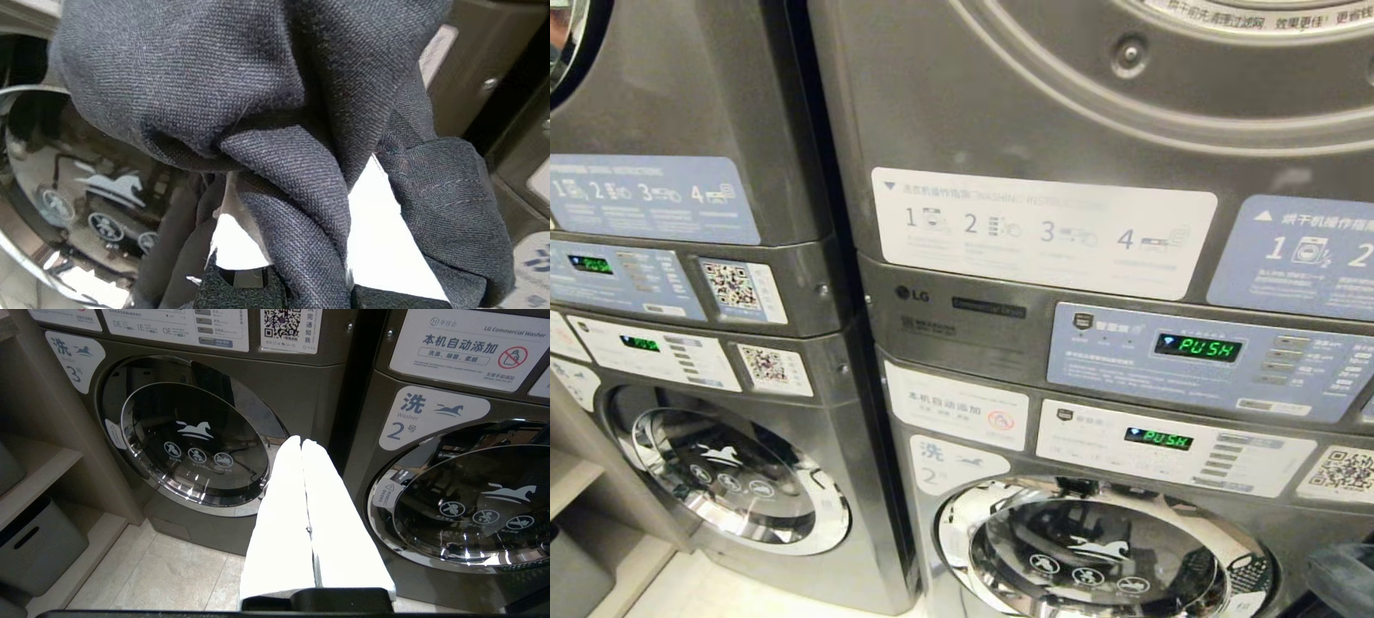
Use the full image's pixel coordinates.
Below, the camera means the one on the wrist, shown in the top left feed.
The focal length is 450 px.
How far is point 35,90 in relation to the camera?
471 millimetres

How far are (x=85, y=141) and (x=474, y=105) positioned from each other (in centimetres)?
40.7

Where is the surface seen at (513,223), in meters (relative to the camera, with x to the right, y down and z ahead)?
(0.196, 0.056, 0.371)

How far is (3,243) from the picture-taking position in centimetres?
70.1

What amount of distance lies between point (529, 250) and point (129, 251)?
0.494 m

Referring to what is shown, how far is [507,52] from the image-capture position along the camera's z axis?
318 millimetres

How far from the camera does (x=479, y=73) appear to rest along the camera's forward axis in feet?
1.069

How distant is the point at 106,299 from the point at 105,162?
12.52 inches

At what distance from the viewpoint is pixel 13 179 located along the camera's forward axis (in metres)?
0.601

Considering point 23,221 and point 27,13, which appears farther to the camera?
point 23,221

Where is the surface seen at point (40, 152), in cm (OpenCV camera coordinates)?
(-29.2, -0.4, 54.6)

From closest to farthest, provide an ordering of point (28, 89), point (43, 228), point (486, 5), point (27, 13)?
point (486, 5)
point (27, 13)
point (28, 89)
point (43, 228)

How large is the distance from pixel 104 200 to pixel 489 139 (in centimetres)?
44.9

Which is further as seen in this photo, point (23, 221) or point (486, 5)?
point (23, 221)

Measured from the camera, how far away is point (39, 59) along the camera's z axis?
43.7 cm

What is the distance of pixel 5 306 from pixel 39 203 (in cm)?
48.6

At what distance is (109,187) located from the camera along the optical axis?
0.552m

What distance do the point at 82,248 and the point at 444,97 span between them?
561 millimetres

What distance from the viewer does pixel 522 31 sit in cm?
30.8

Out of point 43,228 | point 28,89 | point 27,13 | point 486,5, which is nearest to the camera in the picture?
point 486,5

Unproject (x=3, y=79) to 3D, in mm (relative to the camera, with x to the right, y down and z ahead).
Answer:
(-290, -81, 469)

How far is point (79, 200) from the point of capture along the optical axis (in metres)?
0.587

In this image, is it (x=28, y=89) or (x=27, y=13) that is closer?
(x=27, y=13)
